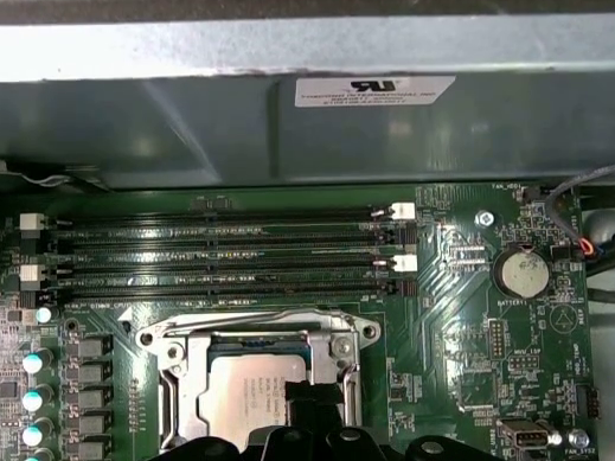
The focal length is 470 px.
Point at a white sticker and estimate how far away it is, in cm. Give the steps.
Position in the image: (359, 90)
Edges: (296, 93), (445, 90)
Span in the image = √((445 - 296)² + (93 - 90)²) = 149 px
True span ≈ 3.0 cm
Depth = focal length × true span / span in the image = 470 × 3.0 / 149 = 9.5 cm
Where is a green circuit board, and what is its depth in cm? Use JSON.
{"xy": [469, 356], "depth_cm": 19.9}
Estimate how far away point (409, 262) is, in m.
0.18
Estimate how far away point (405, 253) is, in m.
0.19
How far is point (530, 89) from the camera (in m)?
0.10
